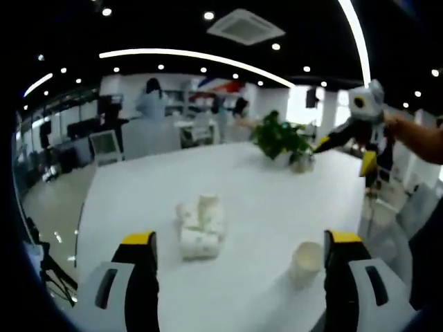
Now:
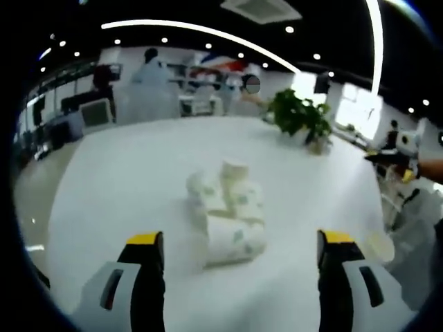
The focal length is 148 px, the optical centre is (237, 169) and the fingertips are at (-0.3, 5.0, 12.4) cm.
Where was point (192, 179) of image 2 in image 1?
[178, 207]
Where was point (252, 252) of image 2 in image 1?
[208, 251]
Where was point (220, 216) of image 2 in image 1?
[193, 230]
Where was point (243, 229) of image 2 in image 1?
[202, 237]
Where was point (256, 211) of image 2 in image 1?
[215, 226]
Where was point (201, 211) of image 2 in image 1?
[182, 227]
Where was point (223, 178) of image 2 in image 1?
[199, 206]
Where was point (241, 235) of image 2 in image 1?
[200, 240]
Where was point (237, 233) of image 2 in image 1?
[198, 239]
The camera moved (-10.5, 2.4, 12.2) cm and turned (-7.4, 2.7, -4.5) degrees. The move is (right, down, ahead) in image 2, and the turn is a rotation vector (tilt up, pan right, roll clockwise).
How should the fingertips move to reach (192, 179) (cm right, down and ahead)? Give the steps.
Same point in image 1: (178, 207)
Lens distortion: too large to triangulate
Depth by eye ~ 26.2 cm
Right of the camera ~ -8.3 cm
Down from the camera ~ 1.8 cm
From the fingertips = (right, down, depth) - fingertips = (-8.3, 1.8, 26.2) - (-0.3, 5.0, 12.4) = (-8.0, -3.2, 13.8) cm
Between the fingers? no
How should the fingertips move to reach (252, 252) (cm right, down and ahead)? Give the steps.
Same point in image 1: (208, 251)
Lens distortion: too large to triangulate
Depth by eye ~ 17.9 cm
Right of the camera ~ 2.2 cm
Down from the camera ~ 11.3 cm
From the fingertips = (right, down, depth) - fingertips = (2.2, 11.3, 17.9) - (-0.3, 5.0, 12.4) = (2.5, 6.3, 5.5) cm
Between the fingers? no
